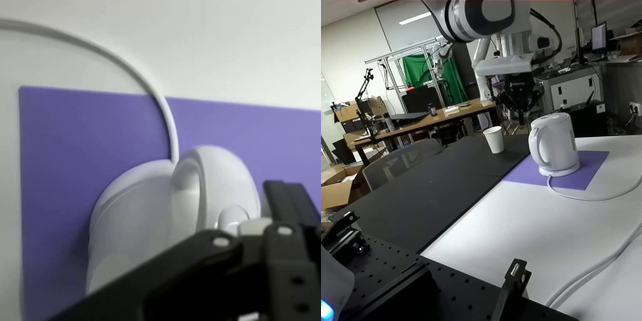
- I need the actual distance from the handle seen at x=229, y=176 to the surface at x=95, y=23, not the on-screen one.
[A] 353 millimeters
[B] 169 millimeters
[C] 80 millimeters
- B
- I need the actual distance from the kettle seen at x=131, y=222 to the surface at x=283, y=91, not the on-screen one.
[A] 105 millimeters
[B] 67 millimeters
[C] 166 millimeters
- C
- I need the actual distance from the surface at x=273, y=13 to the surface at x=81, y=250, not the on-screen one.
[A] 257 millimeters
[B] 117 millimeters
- A
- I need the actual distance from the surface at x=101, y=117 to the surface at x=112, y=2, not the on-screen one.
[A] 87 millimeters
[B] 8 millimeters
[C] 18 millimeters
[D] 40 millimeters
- A
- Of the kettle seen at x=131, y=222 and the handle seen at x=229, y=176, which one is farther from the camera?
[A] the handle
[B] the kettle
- B
